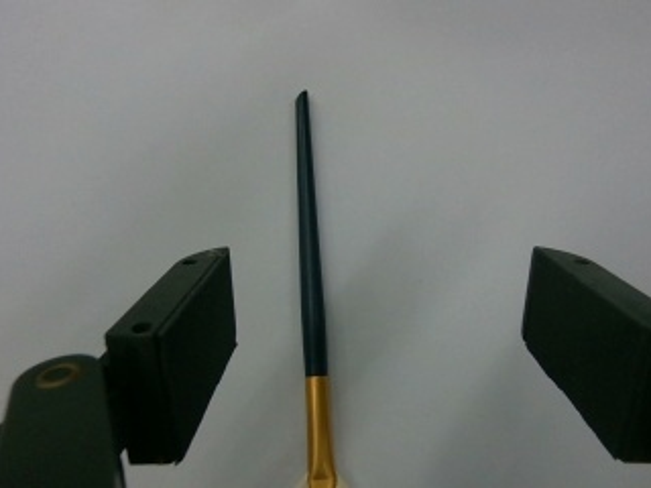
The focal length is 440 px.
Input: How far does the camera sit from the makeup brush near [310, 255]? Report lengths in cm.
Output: Maybe 15.4 cm.
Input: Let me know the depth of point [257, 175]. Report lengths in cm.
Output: The camera is 16.5 cm from point [257, 175].
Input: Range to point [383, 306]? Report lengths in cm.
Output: Estimated at 14.9 cm.
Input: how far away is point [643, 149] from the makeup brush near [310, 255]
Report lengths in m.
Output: Somewhere around 0.129 m.
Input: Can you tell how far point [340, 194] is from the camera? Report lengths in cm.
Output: It's about 16.1 cm away.
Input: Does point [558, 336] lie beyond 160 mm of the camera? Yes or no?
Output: No.
